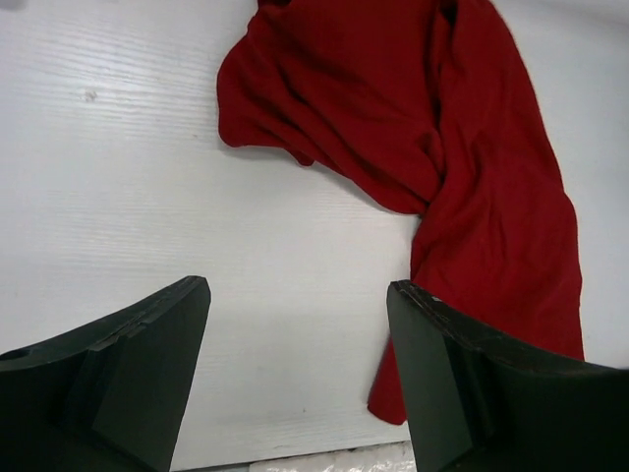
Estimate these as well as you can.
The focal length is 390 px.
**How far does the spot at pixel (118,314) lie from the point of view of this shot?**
~0.101 meters

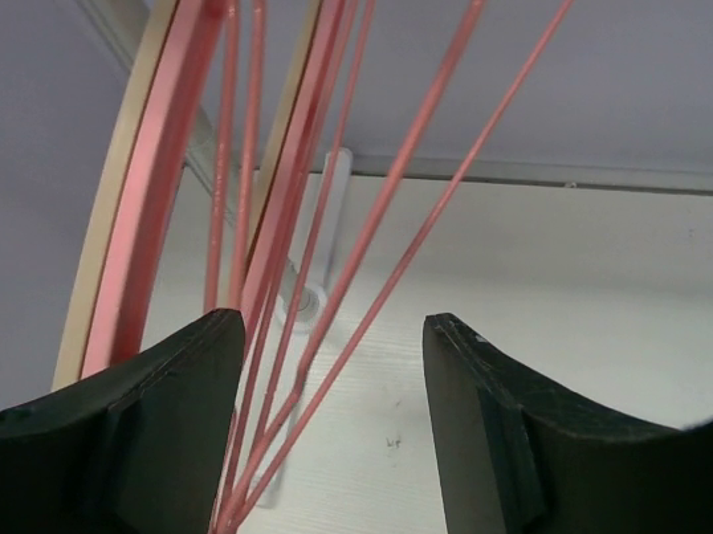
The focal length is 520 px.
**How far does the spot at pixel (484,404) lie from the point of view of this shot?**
~0.084 meters

